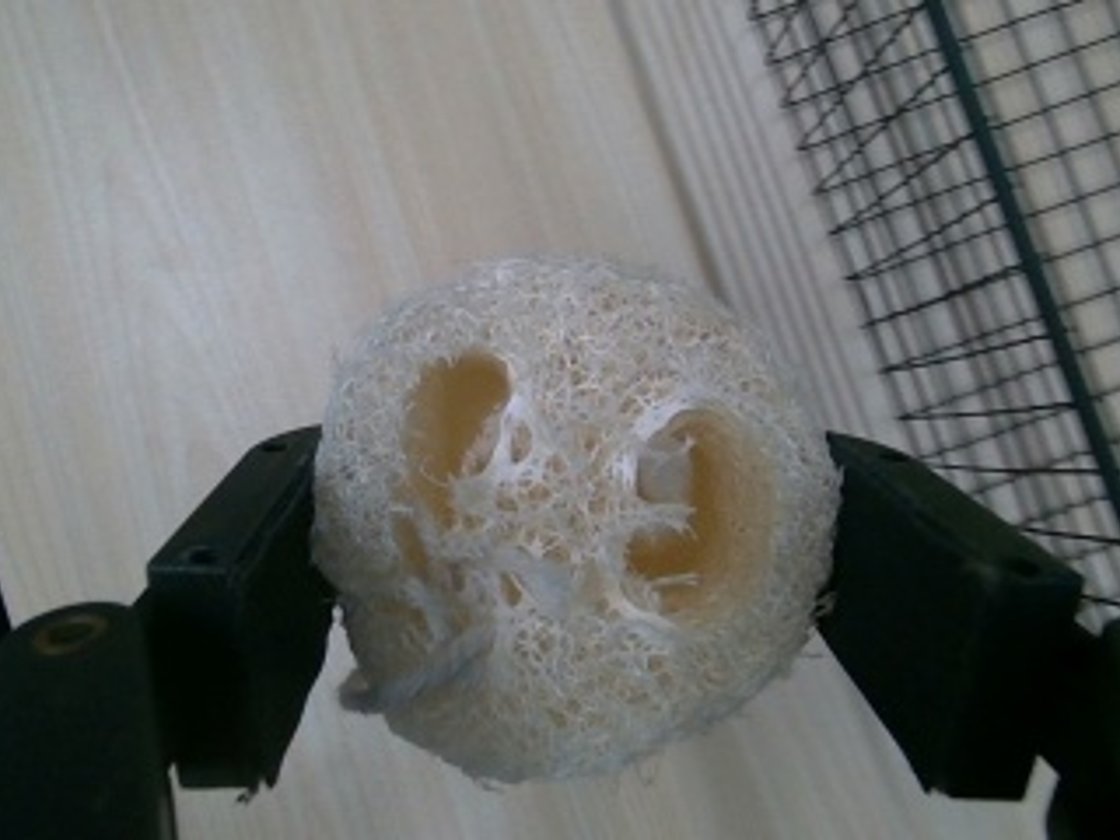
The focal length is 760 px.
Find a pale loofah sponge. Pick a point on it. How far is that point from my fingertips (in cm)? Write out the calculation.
Where the fingertips would meet: pixel (556, 464), depth ≈ 11.2 cm
Pale loofah sponge: pixel (575, 477), depth ≈ 7.9 cm
Forward = object depth − fingertip depth = 7.9 − 11.2 = -3.3 cm
Right of the fingertips ≈ -0.1 cm
Down from the fingertips ≈ -0.1 cm
Distance = √(forward² + right² + down²) = √((-3.3)² + (-0.1)² + (-0.1)²) = 3.3 cm
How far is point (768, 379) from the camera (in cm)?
8.3
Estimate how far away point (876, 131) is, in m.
0.211
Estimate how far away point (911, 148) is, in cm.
21.1
